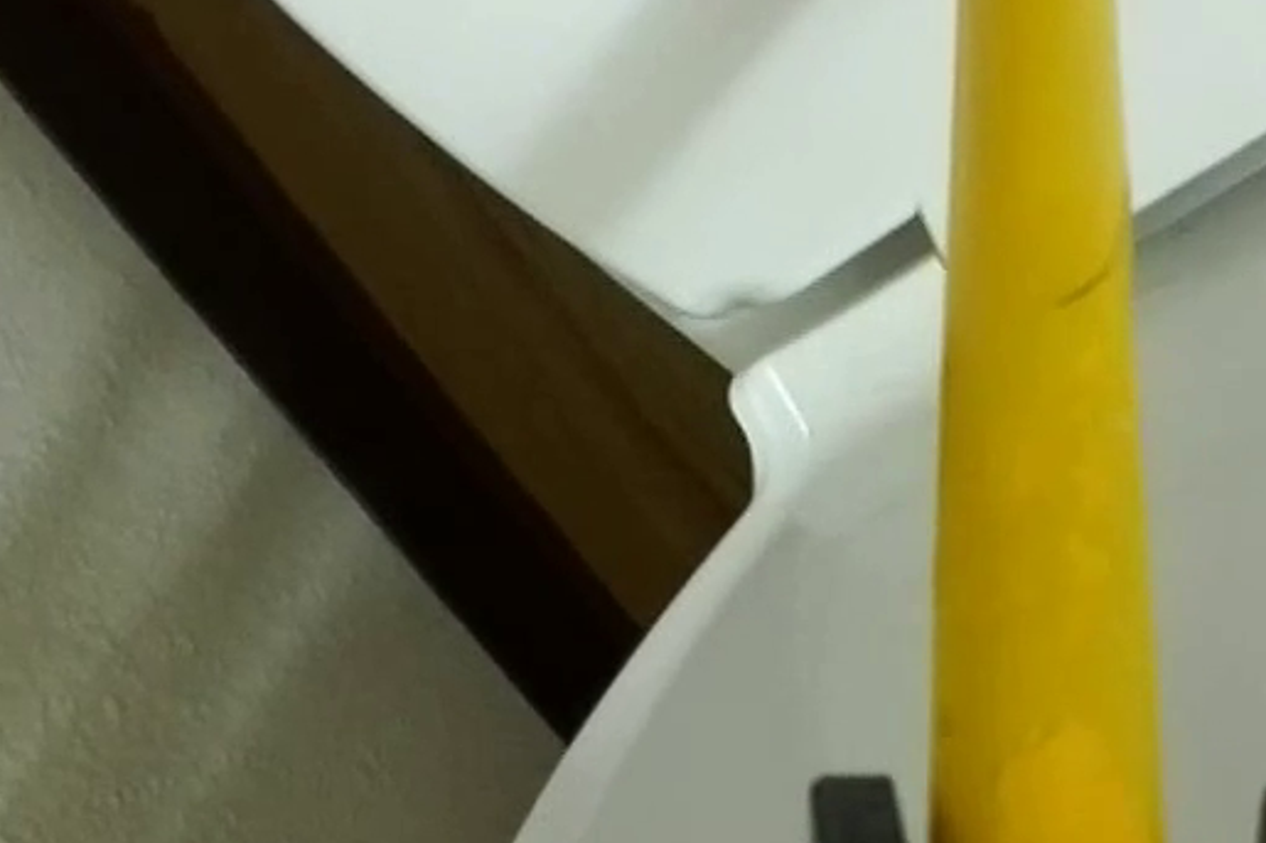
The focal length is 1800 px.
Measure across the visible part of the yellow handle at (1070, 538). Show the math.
Actual size ≈ 1.9 cm
Edge pixels: (937, 546), (1143, 534)
Apparent size = √((1143 - 937)² + (546 - 534)²) = 206 px
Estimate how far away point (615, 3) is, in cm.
35.1
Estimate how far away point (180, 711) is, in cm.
67.1
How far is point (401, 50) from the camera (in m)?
0.367
